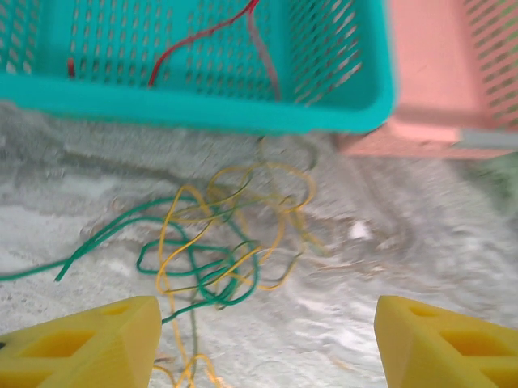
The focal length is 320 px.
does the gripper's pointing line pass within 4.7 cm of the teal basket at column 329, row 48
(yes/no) no
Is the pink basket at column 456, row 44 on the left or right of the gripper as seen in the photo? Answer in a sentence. With the gripper as reference, the pink basket at column 456, row 44 sits to the right.
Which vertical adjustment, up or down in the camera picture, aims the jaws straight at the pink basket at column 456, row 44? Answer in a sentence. For the jaws to point directly at the pink basket at column 456, row 44, the camera frame direction is up.
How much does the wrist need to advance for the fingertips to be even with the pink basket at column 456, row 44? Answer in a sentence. For the fingertips to be even with the pink basket at column 456, row 44, the arm must advance 35.0 cm.
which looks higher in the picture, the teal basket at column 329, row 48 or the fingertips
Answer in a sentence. The teal basket at column 329, row 48 is higher in the picture.
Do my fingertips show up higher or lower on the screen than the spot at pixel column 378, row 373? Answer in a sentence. In the picture, the fingertips appear higher than the spot at pixel column 378, row 373.
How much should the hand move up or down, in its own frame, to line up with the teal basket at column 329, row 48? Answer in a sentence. The gripper's vertical error to the teal basket at column 329, row 48, expressed in its own frame, is 6.9 cm up.
